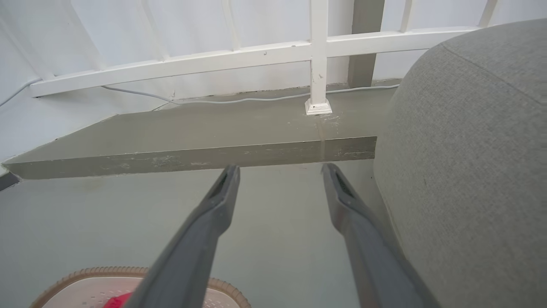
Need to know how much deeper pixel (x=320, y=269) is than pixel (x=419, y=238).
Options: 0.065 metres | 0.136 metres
0.136 metres

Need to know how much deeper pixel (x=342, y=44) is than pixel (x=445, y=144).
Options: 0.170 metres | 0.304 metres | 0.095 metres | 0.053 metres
0.304 metres

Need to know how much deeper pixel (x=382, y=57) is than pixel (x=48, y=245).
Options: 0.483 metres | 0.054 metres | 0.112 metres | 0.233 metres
0.233 metres

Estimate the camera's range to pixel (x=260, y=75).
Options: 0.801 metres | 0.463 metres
0.801 metres

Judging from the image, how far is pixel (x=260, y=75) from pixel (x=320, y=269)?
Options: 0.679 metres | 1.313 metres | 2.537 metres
0.679 metres

